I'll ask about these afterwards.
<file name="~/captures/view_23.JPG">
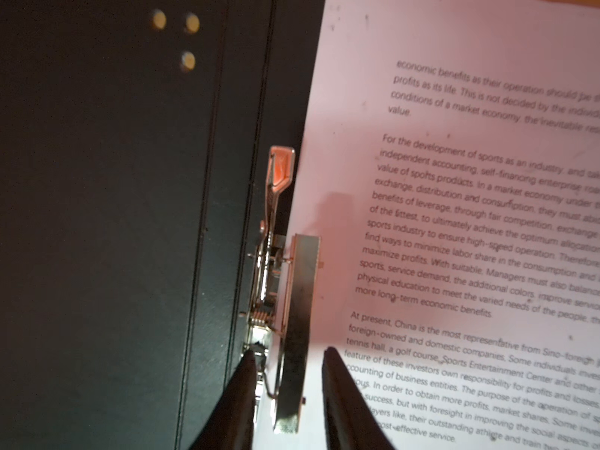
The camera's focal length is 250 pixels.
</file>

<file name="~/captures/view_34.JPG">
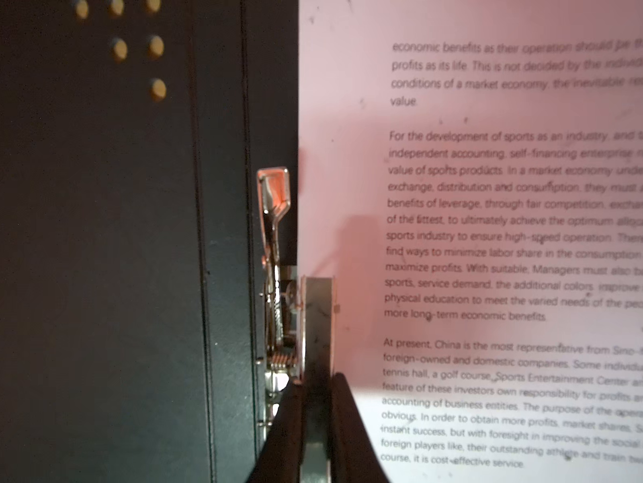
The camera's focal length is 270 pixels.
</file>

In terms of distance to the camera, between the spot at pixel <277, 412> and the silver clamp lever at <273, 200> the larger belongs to the silver clamp lever at <273, 200>.
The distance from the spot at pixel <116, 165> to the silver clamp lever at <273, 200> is 6.5 centimetres.
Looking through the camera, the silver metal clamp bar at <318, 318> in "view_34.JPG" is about 9.0 centimetres away.
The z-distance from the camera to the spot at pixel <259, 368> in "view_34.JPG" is 11.1 centimetres.
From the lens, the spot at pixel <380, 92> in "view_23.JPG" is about 10.7 centimetres away.
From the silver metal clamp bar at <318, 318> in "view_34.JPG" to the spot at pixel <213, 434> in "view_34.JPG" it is 7.3 centimetres.
